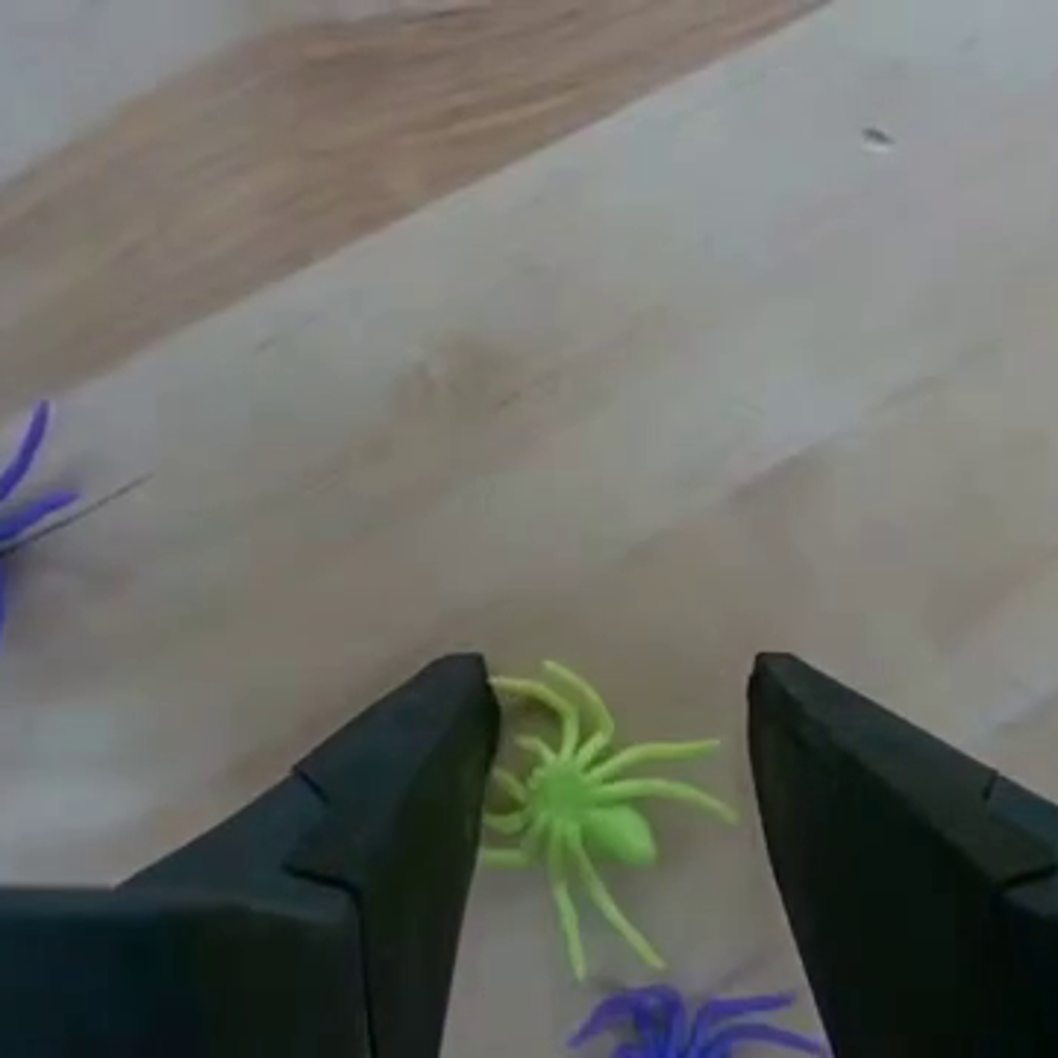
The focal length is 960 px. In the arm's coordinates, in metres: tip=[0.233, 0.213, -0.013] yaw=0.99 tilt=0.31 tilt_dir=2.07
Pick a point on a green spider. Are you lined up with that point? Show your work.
Green spider: at (574, 812)
Where the gripper would land: (625, 702)
Error right in the picture ≈ -0.007 m
Error up in the picture ≈ -0.012 m
Picture right, in the arm's axes = (cos(yaw), sin(yaw)) = (cos(0.99), sin(0.99)) = (0.549, 0.836)
Picture up, in the arm's axes = (-sin(yaw), cos(yaw)) = (-0.836, 0.549)
Move = error right · picture right + error up · picture up = -0.007 · (0.549, 0.836) + (-0.012) · (-0.836, 0.549) = (0.006, -0.012) m
Goal = tip + move = (0.233, 0.213) + (0.006, -0.012) = (0.239, 0.201) m
Distance to move = √(0.006² + (-0.012)²) = 0.013 m
Lined up (within 0.02 m)? 0.013 < 0.02, so yes
